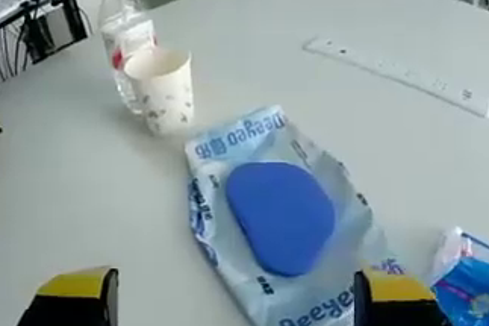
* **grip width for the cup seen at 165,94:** 6 centimetres
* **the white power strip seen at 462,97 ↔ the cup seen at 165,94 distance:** 37 centimetres
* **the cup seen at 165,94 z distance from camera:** 30 centimetres
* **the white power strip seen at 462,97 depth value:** 34 centimetres
